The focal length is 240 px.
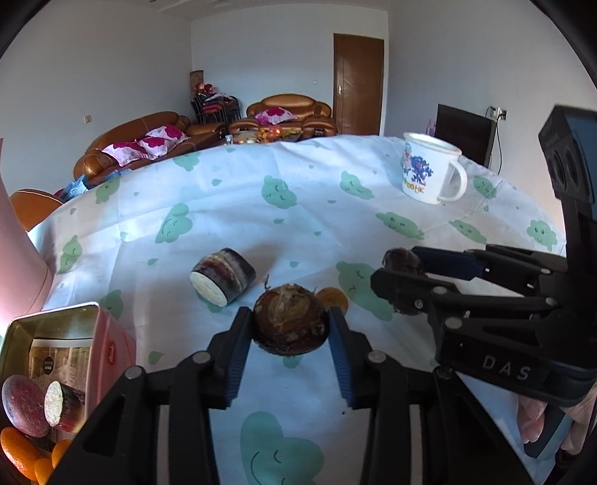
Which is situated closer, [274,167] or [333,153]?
[274,167]

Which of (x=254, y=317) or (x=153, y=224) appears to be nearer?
(x=254, y=317)

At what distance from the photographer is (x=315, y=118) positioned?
3.121 metres

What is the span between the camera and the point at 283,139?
1947mm

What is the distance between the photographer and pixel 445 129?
1422 millimetres

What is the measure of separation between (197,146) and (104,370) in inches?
112.54

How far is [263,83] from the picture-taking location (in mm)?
3380

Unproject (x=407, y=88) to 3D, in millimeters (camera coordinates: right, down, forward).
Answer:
(1583, -2237, 2567)

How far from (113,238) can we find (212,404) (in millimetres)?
281

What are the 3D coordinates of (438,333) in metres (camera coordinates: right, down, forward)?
(0.057, 0.036, 0.077)

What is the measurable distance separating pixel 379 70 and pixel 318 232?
14.427 feet

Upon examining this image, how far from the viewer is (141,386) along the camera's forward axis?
5.2 cm

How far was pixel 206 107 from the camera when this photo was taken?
126.07 inches

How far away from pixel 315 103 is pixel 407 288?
12.726 feet

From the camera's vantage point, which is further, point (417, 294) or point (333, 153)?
point (333, 153)

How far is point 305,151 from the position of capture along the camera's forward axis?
35.4 cm

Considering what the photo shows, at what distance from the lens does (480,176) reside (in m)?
0.346

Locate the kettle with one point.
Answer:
[13,237]
